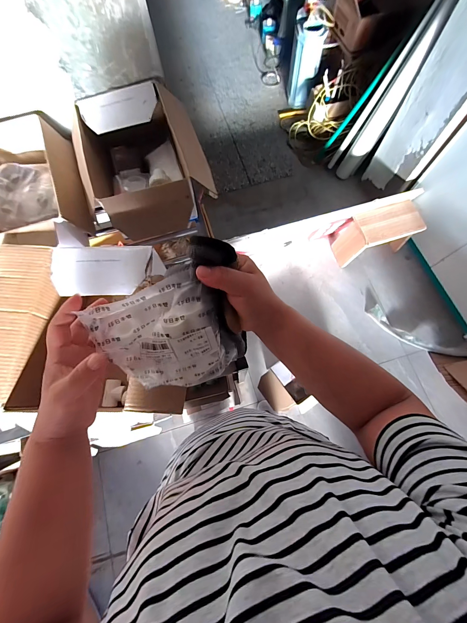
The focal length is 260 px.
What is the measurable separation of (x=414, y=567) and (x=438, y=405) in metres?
1.556

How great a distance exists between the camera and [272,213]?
1643 millimetres

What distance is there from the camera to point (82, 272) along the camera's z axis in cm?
49.4

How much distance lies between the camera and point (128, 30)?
562mm

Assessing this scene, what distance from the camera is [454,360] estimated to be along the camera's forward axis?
1.280m

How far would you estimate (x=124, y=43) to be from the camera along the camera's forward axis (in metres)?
0.577

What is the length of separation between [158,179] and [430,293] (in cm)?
157.2

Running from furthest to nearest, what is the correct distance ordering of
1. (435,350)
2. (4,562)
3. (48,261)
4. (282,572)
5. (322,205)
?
(322,205), (435,350), (48,261), (4,562), (282,572)

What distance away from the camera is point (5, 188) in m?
0.640

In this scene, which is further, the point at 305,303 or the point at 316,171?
the point at 316,171

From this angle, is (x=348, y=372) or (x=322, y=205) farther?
(x=322, y=205)

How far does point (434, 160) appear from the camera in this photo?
119.2cm

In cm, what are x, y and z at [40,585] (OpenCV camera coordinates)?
(-18.0, 25.5, 24.5)

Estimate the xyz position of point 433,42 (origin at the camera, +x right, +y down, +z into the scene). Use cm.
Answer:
(77.8, -104.4, 102.0)

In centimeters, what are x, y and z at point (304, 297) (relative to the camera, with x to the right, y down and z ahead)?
(40.0, -8.0, 147.2)

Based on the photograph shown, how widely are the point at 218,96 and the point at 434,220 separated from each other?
5.912ft

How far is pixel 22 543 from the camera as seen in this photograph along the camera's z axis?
9.71 inches

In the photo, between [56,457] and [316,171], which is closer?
[56,457]

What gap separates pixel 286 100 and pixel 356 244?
1.406m

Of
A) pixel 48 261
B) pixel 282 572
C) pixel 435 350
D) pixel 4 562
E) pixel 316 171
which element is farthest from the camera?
pixel 316 171

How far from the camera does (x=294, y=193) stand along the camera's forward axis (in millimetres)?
1737

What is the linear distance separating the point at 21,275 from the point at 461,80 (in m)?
1.537

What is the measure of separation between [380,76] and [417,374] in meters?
1.504
